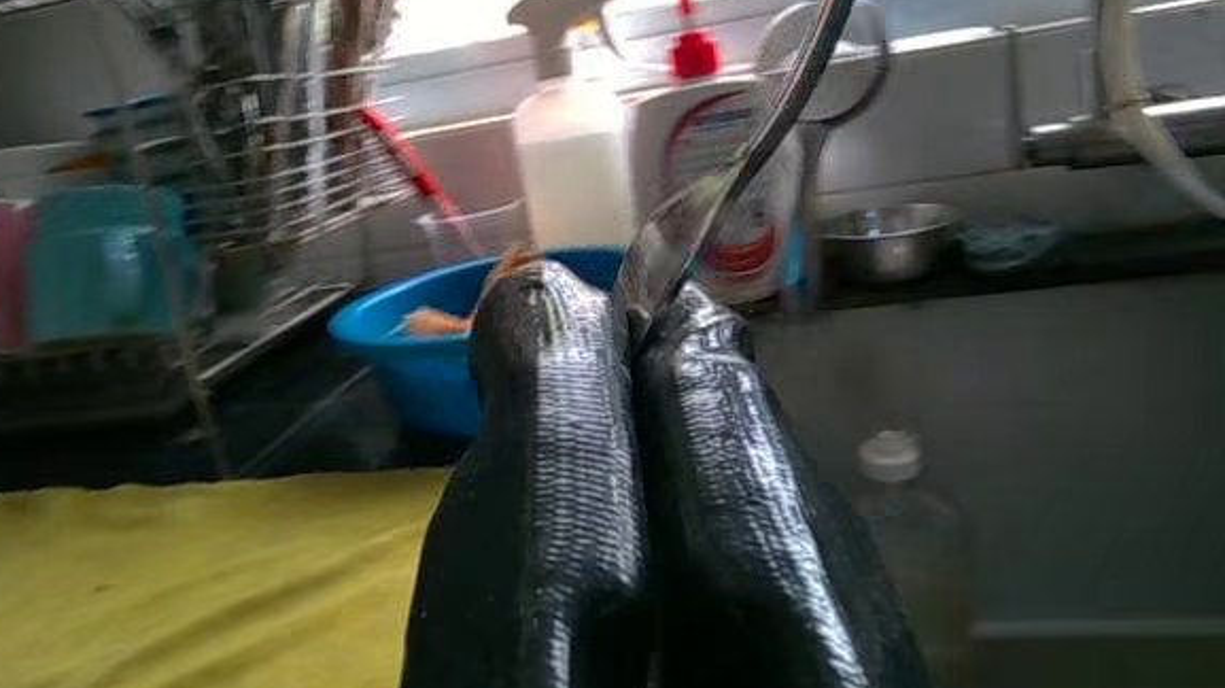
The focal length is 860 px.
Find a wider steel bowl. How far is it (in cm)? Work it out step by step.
Position in the image: (877, 245)
Opposite edges: (827, 251), (952, 238)
Apparent size = √((952 - 827)² + (251 - 238)²) = 126 px
Physical size ≈ 6.7 cm
Depth = focal length × physical size / apparent size = 860 × 6.7 / 126 = 45.7 cm
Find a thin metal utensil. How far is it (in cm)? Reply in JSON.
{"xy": [637, 287], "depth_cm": 9.6}
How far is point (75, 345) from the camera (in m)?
0.44
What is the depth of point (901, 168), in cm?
51.6
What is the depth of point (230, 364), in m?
0.46
